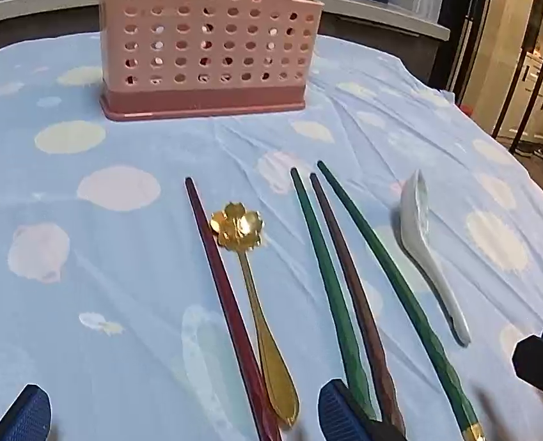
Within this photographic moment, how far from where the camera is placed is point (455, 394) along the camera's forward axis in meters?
0.15

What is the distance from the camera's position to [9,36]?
607 millimetres

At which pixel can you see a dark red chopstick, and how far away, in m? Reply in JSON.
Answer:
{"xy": [245, 367], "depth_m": 0.146}

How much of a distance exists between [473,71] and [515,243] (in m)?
1.01

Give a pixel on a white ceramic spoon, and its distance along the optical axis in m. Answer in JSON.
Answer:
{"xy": [424, 255], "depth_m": 0.219}

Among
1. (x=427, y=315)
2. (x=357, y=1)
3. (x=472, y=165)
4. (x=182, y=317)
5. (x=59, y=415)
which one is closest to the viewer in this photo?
(x=59, y=415)

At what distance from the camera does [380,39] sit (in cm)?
97.3

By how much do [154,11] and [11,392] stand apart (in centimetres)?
25.7

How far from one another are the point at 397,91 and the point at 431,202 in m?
0.27

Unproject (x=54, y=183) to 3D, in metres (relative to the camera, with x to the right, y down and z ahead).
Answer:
(-0.128, -0.026, 0.211)

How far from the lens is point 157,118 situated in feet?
0.97

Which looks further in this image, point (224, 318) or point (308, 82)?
point (308, 82)

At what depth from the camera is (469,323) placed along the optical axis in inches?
7.68

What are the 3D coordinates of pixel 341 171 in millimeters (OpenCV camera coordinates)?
(51, -36, 282)

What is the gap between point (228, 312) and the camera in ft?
0.54

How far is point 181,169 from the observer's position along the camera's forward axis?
0.24 meters

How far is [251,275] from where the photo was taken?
0.19 m

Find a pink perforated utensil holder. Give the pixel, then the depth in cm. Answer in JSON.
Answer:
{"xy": [206, 38], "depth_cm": 27.5}

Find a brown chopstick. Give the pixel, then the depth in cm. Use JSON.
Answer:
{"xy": [357, 303], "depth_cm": 18.5}

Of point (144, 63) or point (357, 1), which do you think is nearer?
point (144, 63)

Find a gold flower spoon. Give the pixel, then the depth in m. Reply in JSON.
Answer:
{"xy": [254, 303], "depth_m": 0.173}

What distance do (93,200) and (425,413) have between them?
0.20m
